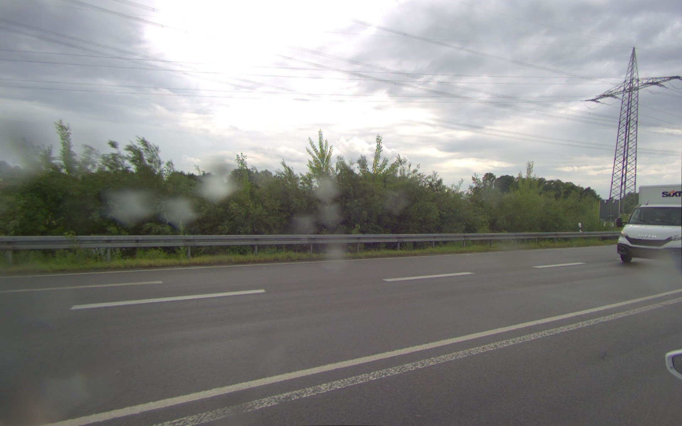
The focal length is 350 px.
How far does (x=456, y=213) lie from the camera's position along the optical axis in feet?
71.2

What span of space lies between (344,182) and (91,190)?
11.0 m

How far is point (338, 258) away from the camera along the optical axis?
11.5 m

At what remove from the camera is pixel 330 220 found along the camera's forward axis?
57.1 ft

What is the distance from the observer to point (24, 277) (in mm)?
7176

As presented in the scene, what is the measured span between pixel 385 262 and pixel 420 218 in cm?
1157

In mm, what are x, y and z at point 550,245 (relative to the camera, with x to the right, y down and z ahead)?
(11095, 1539, 18758)

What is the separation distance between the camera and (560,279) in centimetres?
857

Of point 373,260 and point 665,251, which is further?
point 665,251

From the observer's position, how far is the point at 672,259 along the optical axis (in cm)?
1310

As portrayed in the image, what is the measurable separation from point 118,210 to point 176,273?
19.5 ft

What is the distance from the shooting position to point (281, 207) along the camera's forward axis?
17.3 m

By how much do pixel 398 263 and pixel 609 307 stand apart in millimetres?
5617

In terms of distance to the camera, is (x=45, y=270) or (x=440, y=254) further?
(x=440, y=254)

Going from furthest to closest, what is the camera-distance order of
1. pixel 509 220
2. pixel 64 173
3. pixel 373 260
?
pixel 509 220, pixel 64 173, pixel 373 260

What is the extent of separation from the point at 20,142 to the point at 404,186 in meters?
16.3

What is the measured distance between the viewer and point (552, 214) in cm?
2580

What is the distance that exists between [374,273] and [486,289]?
2733 mm

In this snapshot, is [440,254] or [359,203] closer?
[440,254]

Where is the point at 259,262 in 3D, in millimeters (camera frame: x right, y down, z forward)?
(-2439, 1313, 10116)

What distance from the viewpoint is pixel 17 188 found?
40.5 feet

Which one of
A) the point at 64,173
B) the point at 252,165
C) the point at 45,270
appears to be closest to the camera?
the point at 45,270

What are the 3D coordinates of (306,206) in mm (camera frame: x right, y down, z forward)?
(-1880, -458, 17766)
